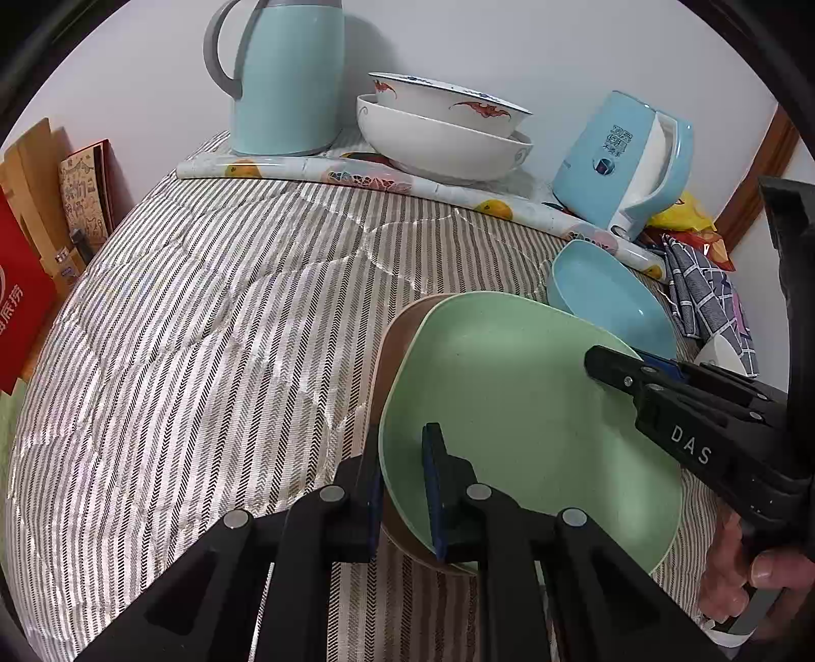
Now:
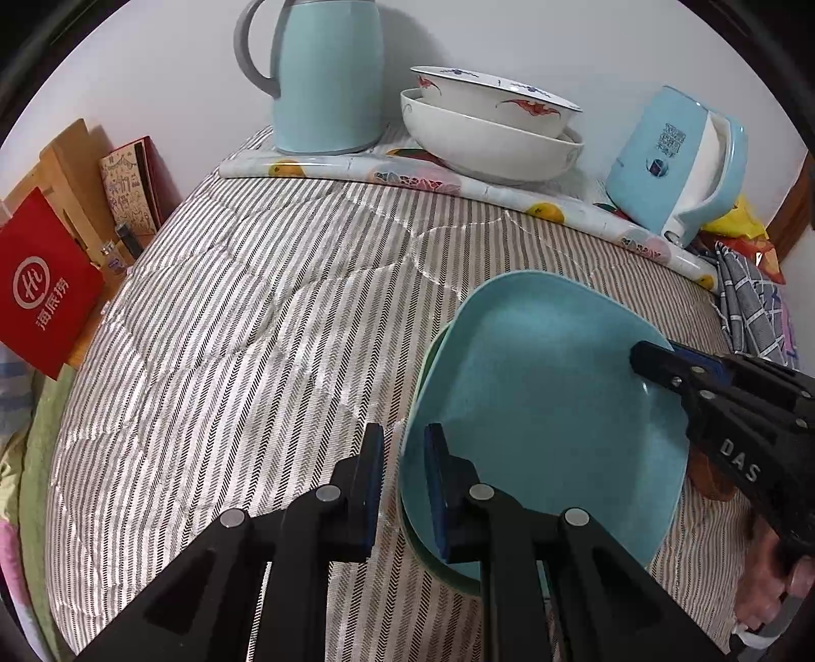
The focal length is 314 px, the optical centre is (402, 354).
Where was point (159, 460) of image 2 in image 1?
[114, 461]
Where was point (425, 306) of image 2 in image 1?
[380, 295]
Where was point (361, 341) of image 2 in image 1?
[318, 329]
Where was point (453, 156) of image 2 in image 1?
[405, 157]
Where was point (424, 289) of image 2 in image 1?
[378, 279]
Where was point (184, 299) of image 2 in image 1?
[138, 294]
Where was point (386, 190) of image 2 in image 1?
[339, 189]
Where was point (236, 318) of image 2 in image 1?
[191, 311]
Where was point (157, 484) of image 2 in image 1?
[113, 487]
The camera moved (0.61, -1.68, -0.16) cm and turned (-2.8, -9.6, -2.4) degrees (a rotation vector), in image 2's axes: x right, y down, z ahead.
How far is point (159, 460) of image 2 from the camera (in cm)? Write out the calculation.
In image 1: (114, 461)
Lens distortion: too large to triangulate
Estimated depth ≈ 13.3 cm
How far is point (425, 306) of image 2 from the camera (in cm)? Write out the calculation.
In image 1: (380, 295)
Lens distortion: small
Corrected for the turn = (380, 295) rotated by (2.8, 9.6, 2.4) degrees = (436, 279)
Shift in y = 279 − 306 = -27 px
Pixels from centre = 279 − 354 = -75 px
Depth = (focal length × move down − pixels from centre × move ahead) ÷ shift = (314 × (-1.68) − (-75) × (-0.16)) ÷ (-27) = (-527.52 − 12) ÷ (-27) = -539.52 ÷ (-27) = 20.0 cm
